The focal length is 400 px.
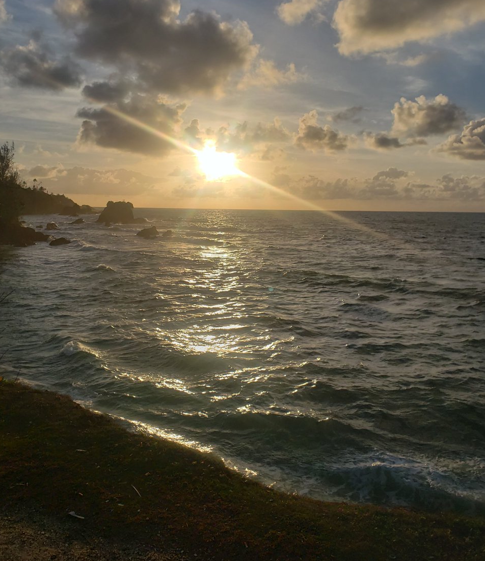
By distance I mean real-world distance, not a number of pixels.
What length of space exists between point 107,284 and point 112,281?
3.81ft

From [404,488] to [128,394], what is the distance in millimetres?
7888

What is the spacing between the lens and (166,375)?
13714mm

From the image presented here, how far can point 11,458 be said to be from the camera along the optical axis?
7.66 metres

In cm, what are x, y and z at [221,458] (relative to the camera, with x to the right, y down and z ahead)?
(-46, 397, 888)

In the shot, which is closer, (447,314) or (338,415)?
(338,415)

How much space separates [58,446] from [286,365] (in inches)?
343

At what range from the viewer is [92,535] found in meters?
6.11

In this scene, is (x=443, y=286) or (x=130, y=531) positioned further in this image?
(x=443, y=286)

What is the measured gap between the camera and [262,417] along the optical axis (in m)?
11.0

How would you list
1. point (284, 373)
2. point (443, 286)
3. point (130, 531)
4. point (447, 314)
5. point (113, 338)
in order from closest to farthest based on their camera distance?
point (130, 531) → point (284, 373) → point (113, 338) → point (447, 314) → point (443, 286)

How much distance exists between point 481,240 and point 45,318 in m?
81.0

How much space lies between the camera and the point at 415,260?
4581cm

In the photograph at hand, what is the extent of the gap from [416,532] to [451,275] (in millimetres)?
33250

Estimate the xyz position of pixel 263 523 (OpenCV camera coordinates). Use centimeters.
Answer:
(35, 401, 661)

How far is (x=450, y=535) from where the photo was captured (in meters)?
6.65

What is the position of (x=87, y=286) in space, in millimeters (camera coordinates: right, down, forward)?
(-11370, 467, 29079)

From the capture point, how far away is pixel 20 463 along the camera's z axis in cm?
753

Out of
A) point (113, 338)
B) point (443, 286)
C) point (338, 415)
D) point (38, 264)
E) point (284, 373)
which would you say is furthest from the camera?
point (38, 264)

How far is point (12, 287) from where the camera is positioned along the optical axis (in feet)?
89.0

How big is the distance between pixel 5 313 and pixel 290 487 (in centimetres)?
1850

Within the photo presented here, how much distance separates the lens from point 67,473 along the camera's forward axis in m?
7.40
